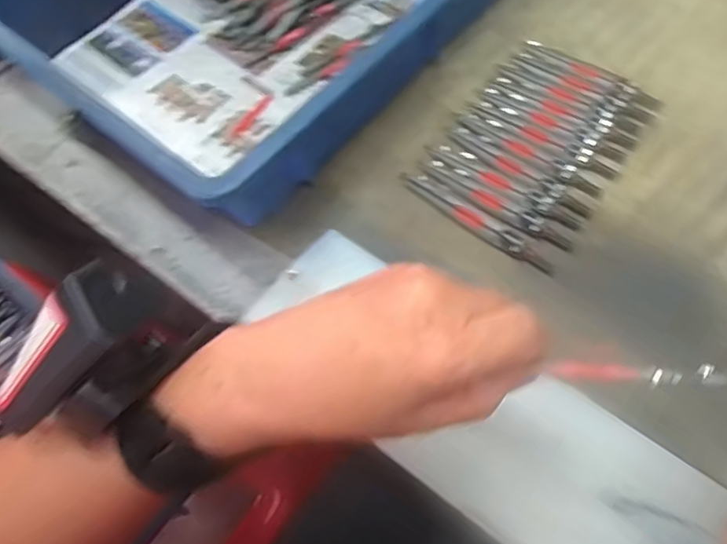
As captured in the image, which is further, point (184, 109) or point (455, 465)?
point (184, 109)

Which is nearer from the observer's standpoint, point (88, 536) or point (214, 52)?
point (88, 536)

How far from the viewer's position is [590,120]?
44.2 cm

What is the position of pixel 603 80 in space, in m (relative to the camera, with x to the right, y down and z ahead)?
(0.193, -0.154, 0.457)

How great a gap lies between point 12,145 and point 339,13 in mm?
277

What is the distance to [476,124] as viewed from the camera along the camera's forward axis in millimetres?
469

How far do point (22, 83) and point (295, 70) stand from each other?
23.0 cm

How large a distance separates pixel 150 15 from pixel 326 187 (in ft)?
0.801

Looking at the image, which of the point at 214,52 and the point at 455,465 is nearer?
the point at 455,465

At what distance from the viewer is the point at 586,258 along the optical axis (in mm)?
413

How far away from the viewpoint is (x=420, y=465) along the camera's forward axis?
1.193 feet

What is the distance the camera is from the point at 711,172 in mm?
418

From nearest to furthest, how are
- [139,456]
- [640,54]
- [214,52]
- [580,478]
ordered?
[139,456], [580,478], [640,54], [214,52]

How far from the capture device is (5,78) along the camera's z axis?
57.5 centimetres

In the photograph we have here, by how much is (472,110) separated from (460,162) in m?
0.057

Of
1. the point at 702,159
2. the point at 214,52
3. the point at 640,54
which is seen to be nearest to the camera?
the point at 702,159

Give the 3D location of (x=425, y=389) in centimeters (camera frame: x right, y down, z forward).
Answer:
(2.4, 4.1, 22.7)

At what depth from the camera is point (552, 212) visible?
16.56 inches

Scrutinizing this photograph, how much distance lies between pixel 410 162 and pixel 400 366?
10.89 inches

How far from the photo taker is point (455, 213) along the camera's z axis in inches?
17.13

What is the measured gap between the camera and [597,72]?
0.462 metres

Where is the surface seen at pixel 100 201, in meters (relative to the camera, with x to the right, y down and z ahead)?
(-0.188, -0.057, 0.505)

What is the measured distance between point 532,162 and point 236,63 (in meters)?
0.268
